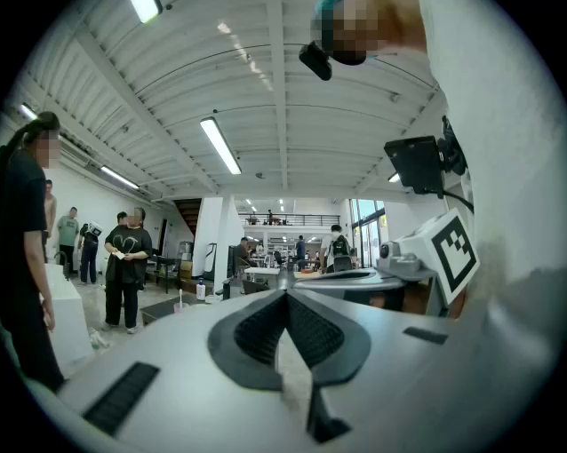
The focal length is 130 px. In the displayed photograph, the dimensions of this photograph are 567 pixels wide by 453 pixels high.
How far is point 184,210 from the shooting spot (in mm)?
3460

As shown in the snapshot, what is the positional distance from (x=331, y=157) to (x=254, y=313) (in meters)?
2.411

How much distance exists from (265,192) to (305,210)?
1491mm

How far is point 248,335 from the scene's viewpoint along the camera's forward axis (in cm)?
6.3

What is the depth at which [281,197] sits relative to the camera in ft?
9.675

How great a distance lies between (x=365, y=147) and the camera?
5.491ft

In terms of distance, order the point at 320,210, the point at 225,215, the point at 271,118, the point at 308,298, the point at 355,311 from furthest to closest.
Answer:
the point at 320,210
the point at 225,215
the point at 271,118
the point at 308,298
the point at 355,311

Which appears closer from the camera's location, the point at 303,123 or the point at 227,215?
the point at 303,123

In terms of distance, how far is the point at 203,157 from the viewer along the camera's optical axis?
200.5 cm

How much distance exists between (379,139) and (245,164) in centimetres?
222.5

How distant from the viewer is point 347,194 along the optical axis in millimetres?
2910

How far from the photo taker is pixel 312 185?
9.609ft

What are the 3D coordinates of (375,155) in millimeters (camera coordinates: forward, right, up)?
(1801, 1529, 1166)

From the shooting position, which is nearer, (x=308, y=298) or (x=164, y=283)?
(x=308, y=298)

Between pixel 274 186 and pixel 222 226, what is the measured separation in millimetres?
1493

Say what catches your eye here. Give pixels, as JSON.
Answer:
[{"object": "cup", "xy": [181, 305]}]

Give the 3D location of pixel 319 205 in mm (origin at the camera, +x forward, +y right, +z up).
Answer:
(4003, 1108, 643)

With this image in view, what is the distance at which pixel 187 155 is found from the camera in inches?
73.78
